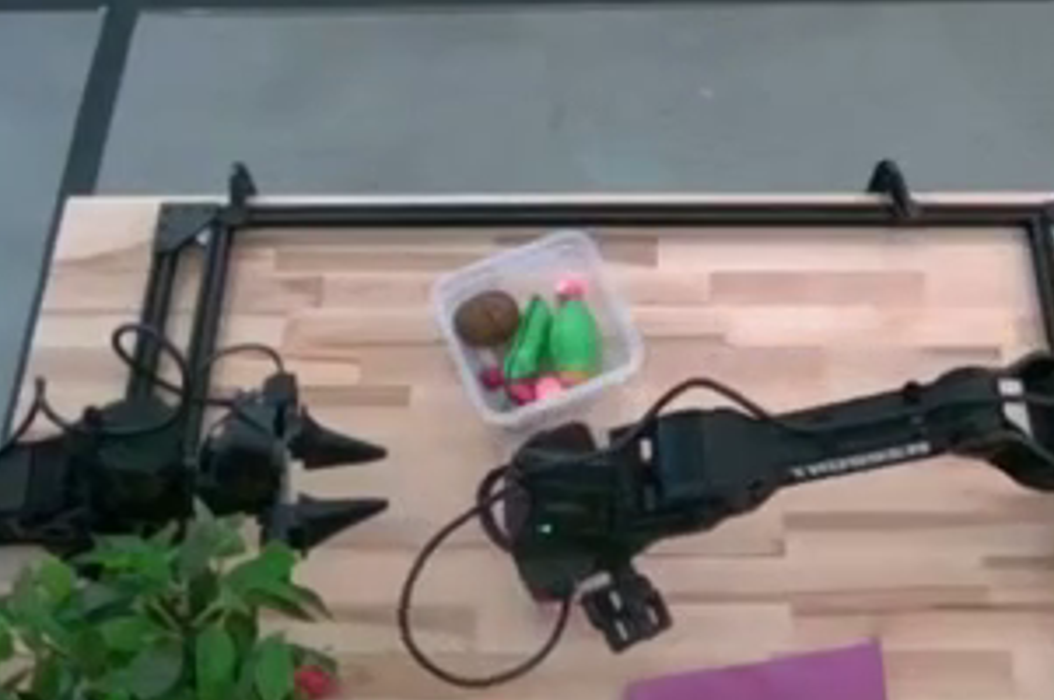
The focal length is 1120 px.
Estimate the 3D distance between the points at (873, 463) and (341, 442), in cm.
44.8
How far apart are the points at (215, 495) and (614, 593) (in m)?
0.325
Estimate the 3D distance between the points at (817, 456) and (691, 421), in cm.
8.8
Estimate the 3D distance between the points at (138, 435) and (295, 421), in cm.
15.3
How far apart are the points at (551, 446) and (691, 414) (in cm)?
18.3
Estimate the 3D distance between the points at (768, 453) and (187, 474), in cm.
45.9
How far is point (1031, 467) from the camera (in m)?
0.703
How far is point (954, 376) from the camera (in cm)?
70.3
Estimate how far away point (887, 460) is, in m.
0.721
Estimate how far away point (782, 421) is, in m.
0.737
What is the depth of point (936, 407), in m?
0.699
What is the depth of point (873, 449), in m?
0.706
